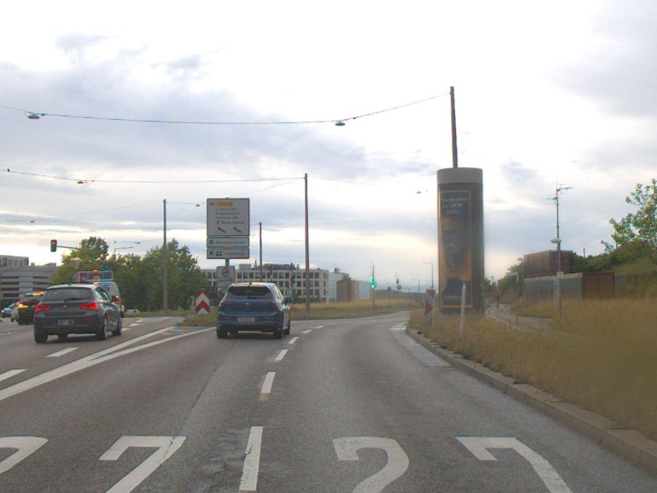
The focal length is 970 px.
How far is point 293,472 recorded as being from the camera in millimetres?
7768

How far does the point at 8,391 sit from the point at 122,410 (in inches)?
124

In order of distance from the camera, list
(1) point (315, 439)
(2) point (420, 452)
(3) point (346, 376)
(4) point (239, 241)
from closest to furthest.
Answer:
(2) point (420, 452), (1) point (315, 439), (3) point (346, 376), (4) point (239, 241)

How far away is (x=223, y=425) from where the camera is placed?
33.6ft

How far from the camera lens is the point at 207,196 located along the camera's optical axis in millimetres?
47889

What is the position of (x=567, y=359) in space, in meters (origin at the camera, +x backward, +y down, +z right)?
(-13.18, 1.48, 3.27)

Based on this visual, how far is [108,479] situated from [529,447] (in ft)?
12.9

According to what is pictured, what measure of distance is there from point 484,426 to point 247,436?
256cm

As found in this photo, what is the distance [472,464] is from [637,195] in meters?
27.6

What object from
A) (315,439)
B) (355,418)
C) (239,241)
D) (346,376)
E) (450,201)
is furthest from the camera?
(239,241)

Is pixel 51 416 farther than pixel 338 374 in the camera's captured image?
No

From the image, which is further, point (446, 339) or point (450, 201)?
point (450, 201)

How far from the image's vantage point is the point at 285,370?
16.8 metres

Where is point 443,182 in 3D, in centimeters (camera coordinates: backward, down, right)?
(-3015, -189, 358)

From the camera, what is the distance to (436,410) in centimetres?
1152

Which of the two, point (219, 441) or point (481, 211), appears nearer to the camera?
point (219, 441)

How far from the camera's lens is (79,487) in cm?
718

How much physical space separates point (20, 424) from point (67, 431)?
2.92 ft

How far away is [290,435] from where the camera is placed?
968cm

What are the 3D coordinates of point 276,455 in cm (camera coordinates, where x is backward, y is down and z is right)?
(-862, 177, -46)

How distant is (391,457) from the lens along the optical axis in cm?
841

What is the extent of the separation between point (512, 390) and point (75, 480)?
7161 millimetres

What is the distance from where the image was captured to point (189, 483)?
7.30m
